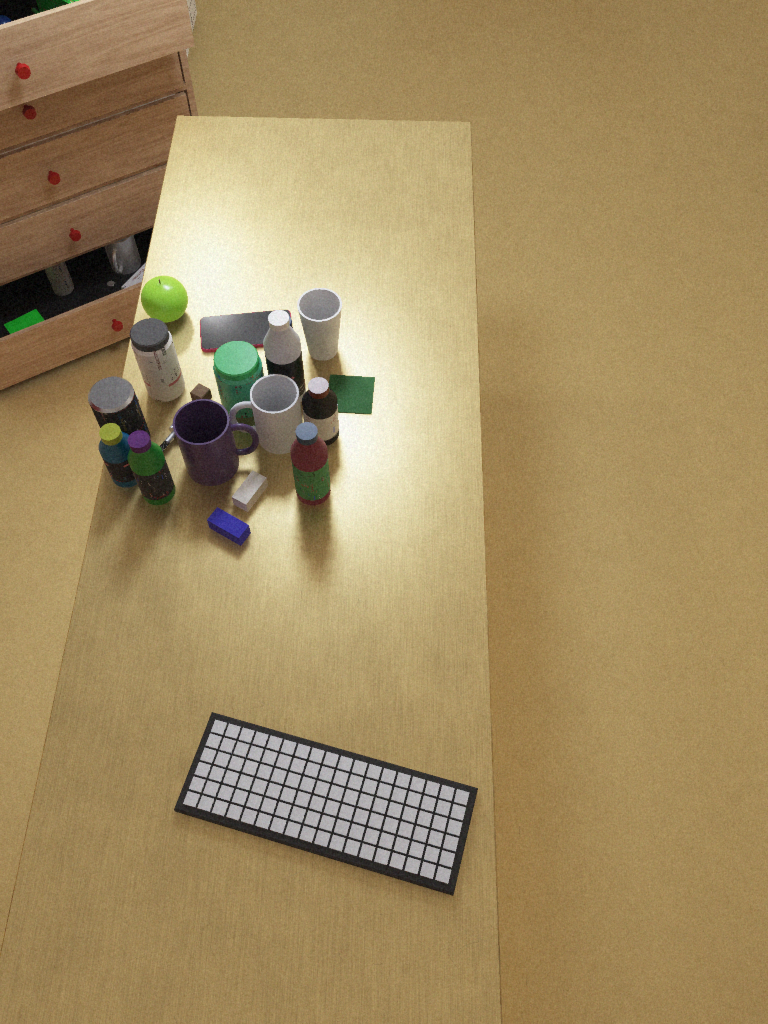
1. need distance the cup @ x=320, y=331 to the mug @ x=273, y=424
Answer in m. A rough figure will do. Just the number.
0.2
2. How far back from the lens is the mug @ x=273, y=424 in m? A rough figure will do. Just the number.
1.4
3. closest to cam between the surface at x=124, y=302 and the block @ x=229, y=526?
block @ x=229, y=526
4. So which is further, the cup @ x=320, y=331 or the surface at x=530, y=282?
surface at x=530, y=282
5. Compute the depth of the surface at x=381, y=793 in camera coordinates. Answer in m. A rough figure will do. Just the number.
1.2
